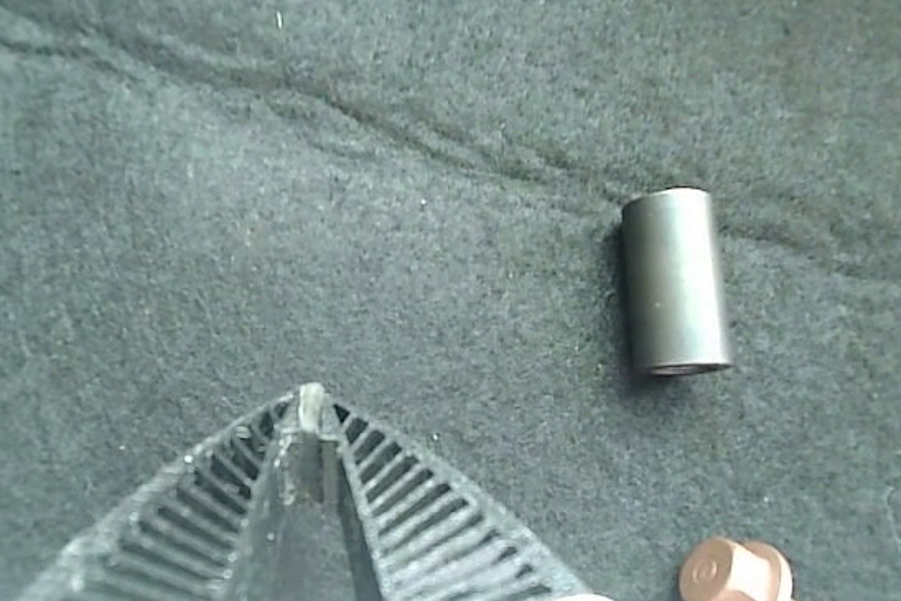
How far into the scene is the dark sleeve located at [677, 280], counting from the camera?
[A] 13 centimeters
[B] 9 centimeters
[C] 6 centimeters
A
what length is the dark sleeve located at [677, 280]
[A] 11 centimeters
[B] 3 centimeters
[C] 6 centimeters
B
